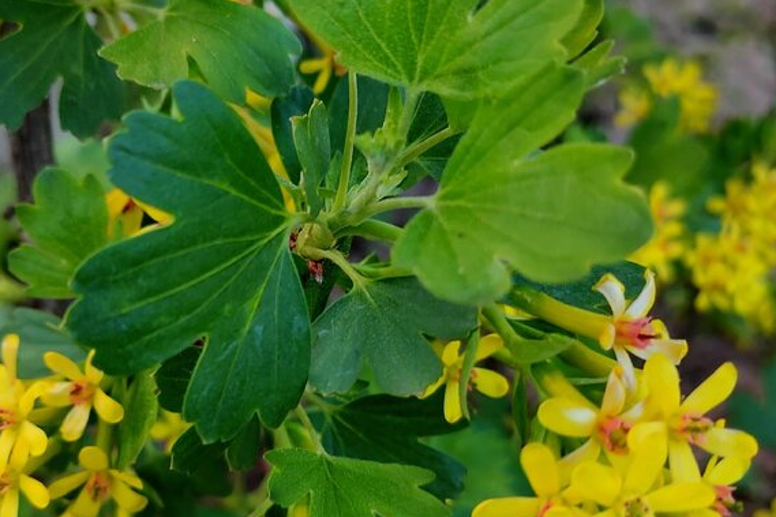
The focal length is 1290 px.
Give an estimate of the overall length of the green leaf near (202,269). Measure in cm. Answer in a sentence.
Judging from the image, the green leaf near (202,269) is about 4.2 centimetres long.

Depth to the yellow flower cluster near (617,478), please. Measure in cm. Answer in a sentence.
From where the picture was taken, the yellow flower cluster near (617,478) is about 14.9 centimetres away.

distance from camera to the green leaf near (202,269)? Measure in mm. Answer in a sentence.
From where the picture was taken, the green leaf near (202,269) is about 154 millimetres away.

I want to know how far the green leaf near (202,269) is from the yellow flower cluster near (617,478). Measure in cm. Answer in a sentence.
As the crow flies, the green leaf near (202,269) to the yellow flower cluster near (617,478) is 5.5 centimetres.

